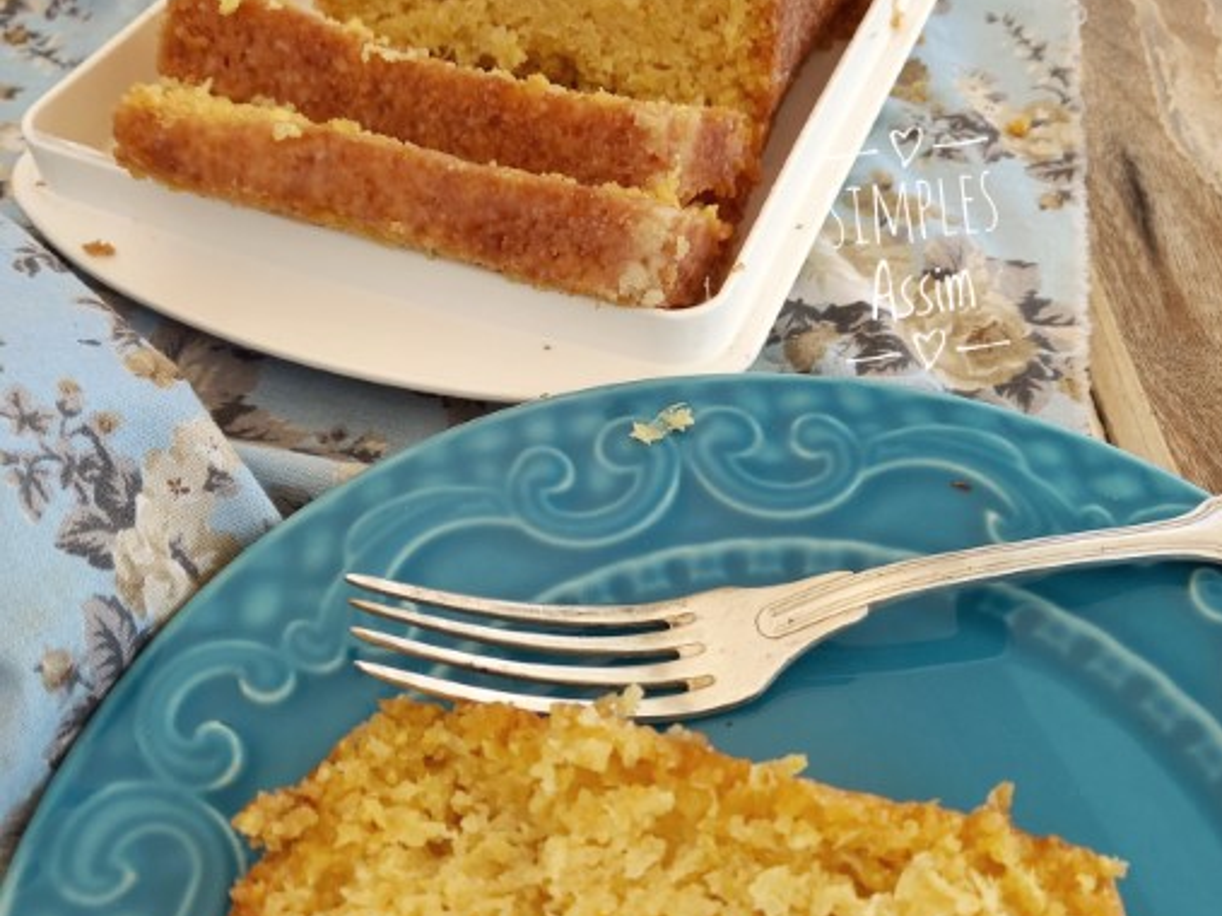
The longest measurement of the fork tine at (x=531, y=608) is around 0.053 meters.
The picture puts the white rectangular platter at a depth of 0.437 meters.
